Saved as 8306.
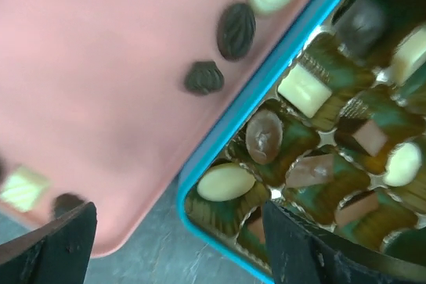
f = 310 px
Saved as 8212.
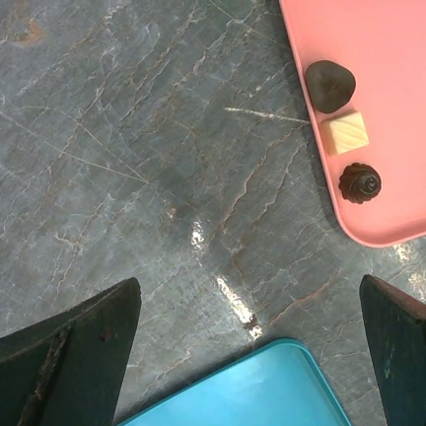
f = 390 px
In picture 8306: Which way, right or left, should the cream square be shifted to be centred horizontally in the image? left
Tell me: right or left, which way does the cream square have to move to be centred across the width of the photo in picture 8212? left
